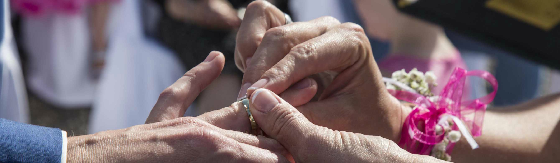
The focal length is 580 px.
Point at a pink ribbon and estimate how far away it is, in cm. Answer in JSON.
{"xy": [441, 109], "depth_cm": 55.4}
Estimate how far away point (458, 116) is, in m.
0.564
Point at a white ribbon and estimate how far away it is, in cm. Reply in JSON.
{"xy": [460, 129], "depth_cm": 53.0}
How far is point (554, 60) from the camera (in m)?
0.718
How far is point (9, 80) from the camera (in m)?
0.667
